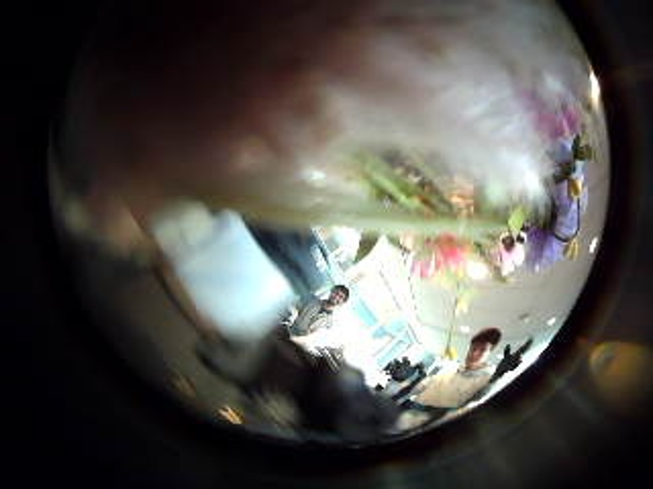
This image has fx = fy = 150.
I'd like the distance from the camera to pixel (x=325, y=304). 109.9 centimeters
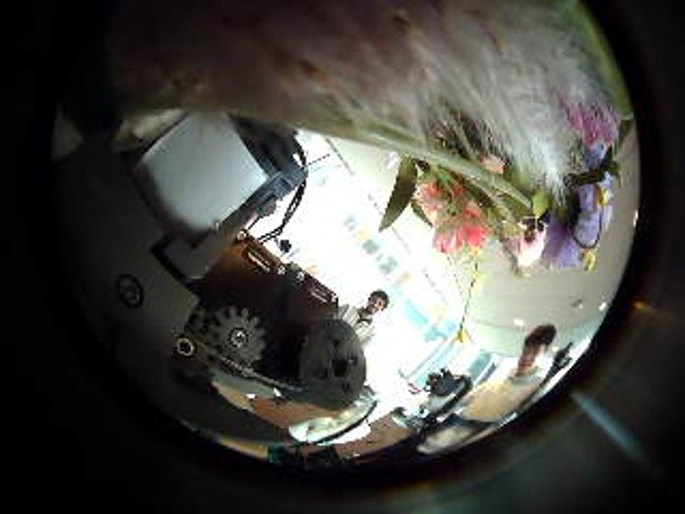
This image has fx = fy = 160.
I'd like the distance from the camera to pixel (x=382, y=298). 127.5 centimeters
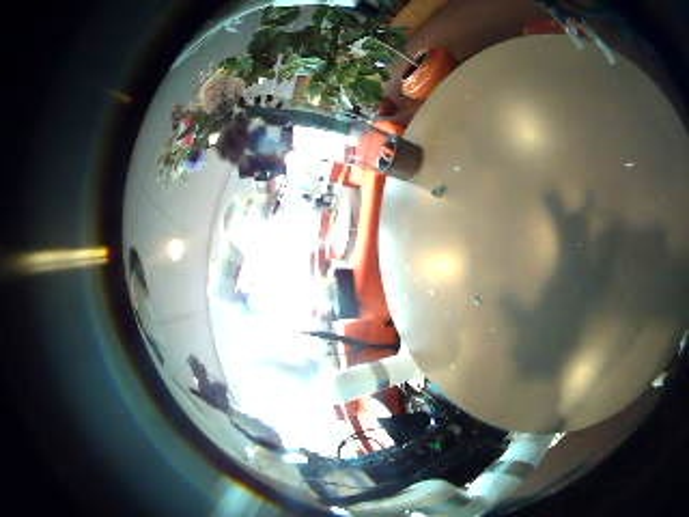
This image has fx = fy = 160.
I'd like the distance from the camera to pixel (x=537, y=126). 19.6 centimeters
